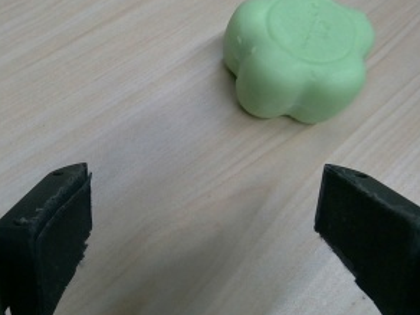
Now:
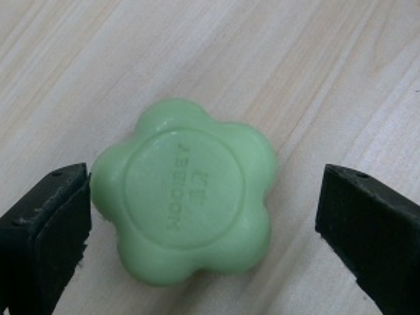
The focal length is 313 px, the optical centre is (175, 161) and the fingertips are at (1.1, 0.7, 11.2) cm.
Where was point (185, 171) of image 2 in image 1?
[314, 19]
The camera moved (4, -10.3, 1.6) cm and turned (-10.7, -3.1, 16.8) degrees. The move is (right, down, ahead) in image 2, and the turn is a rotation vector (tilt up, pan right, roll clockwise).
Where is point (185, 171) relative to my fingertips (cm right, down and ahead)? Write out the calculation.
Same point in image 1: (314, 19)
Lens distortion: small
With the camera's turn undone = (314, 19) rotated by (10.7, 3.1, -16.8) degrees = (290, -107)
Shift in y = -107 - 171 = -278 px
Pixels from centre = -107 - 161 = -268 px
Depth = (focal length * move down - pixels from centre * move ahead) / shift = (313 * (-10.3) - (-268) * 1.6) / (-278) = (-3223.9 - (-428.8)) / (-278) = -2795.1 / (-278) = 10.1 cm
Right of the camera = (x - centre x) * depth / focal length = (185 - 175) * 10.1 / 313 = 0.3 cm
Down from the camera = (y - centre y) * depth / focal length = (171 - 161) * 10.1 / 313 = 0.3 cm
Offset = (right, down, depth) - fingertips = (0.3, 0.3, 10.1) - (1.1, 0.7, 11.2) = (-0.8, -0.4, -1.1) cm
Would closing now pinch that exact spot? yes
